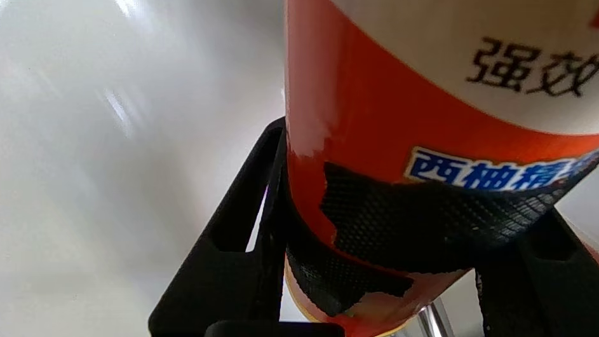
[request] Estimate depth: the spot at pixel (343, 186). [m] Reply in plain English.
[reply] The spot at pixel (343, 186) appears at a camera distance of 0.08 meters.
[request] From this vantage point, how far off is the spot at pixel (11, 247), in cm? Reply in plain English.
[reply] In camera coordinates, the spot at pixel (11, 247) has a depth of 40 centimeters.
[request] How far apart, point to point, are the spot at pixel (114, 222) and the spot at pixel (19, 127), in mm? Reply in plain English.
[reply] The actual distance between the spot at pixel (114, 222) and the spot at pixel (19, 127) is close to 119 millimeters.
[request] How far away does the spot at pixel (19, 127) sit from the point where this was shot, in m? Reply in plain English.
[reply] The estimated depth of the spot at pixel (19, 127) from the camera is 0.35 meters.
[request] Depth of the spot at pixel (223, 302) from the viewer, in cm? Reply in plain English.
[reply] Measured from the camera, the spot at pixel (223, 302) is 8 centimeters away.
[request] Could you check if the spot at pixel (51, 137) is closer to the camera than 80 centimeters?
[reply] Yep
